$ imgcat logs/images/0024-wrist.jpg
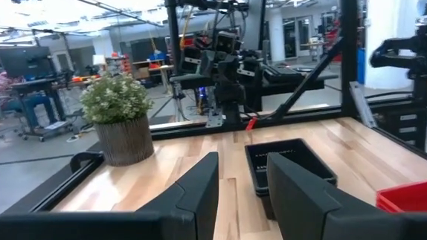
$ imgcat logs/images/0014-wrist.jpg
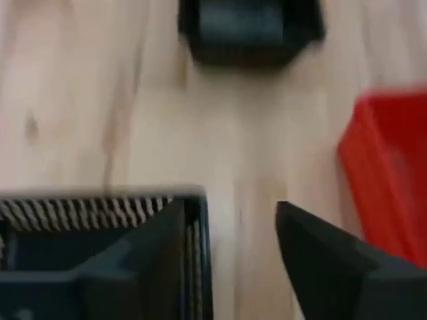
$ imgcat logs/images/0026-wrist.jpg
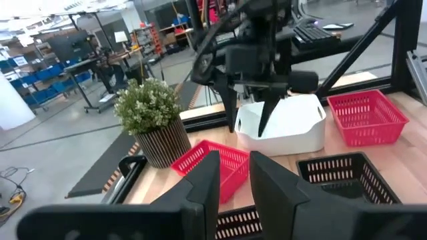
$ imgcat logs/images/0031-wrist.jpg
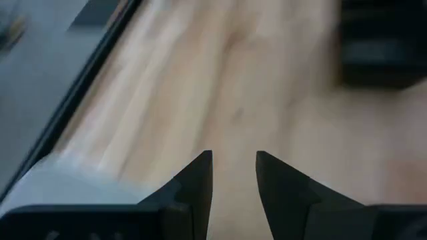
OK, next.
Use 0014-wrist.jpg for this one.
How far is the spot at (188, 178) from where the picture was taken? 0.25 m.
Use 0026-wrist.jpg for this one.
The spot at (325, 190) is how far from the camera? 0.39 m.
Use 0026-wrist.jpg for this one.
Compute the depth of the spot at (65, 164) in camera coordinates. 2.80 m.
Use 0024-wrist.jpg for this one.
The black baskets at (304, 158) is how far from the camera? 0.42 m.
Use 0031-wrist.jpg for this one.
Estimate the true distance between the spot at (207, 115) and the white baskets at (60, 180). 0.25 m.
